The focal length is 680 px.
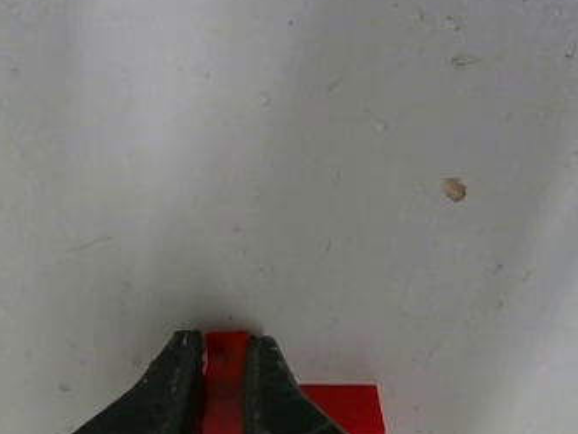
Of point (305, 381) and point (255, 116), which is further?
point (305, 381)

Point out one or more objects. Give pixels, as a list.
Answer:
- red brick (341, 422)

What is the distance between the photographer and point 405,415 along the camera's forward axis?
0.521 ft

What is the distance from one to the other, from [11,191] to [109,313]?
0.033 meters

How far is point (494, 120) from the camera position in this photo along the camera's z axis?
12.6 centimetres

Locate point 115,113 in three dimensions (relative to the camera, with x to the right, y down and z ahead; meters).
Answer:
(-0.032, -0.019, 0.124)

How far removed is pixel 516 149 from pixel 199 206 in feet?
0.198

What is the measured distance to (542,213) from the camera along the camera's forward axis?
134mm

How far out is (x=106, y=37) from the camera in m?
0.118

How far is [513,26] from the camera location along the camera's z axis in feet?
0.388

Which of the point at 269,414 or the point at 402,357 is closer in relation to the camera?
the point at 269,414

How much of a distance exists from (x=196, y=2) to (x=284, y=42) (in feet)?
0.053

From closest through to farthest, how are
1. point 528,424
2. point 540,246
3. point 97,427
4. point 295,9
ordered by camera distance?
point 97,427 → point 295,9 → point 540,246 → point 528,424

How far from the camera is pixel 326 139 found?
0.416 ft

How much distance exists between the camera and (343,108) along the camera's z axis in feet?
0.407

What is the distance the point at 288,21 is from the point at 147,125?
0.031 meters

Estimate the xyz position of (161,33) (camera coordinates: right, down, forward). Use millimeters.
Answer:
(-22, -31, 118)

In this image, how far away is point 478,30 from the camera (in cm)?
11.8
